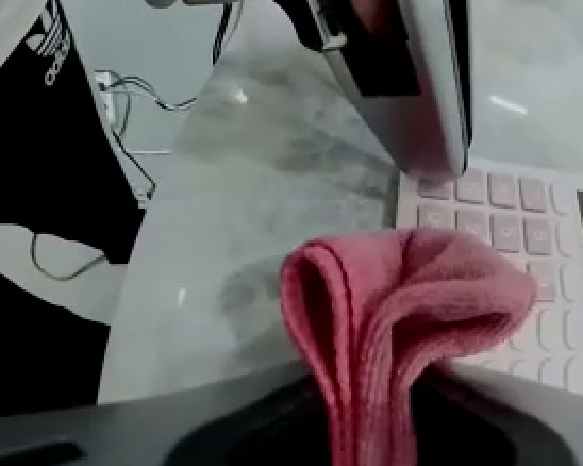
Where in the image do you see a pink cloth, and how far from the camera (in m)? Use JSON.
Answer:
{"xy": [388, 350], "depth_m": 0.081}

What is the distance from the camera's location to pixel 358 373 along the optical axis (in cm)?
8.0

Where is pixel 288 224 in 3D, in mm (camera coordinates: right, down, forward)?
(-2, -4, 140)

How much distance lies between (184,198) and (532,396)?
14.3cm

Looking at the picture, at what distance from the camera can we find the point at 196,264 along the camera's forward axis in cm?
13.4

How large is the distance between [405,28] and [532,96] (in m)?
0.177

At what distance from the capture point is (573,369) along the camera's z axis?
0.101 metres

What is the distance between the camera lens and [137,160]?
0.945m

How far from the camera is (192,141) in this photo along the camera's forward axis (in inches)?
5.85

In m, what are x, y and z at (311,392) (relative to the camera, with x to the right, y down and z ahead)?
(0.004, 0.043, 0.084)

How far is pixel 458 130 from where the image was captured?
9.6 cm

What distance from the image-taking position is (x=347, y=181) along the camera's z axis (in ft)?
0.478

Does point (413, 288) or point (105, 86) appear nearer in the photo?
point (413, 288)

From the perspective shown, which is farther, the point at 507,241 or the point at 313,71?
the point at 313,71

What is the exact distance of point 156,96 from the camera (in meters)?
0.984

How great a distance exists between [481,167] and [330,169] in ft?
0.243

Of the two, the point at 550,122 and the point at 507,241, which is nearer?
the point at 507,241

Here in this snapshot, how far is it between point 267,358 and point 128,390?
5.6cm
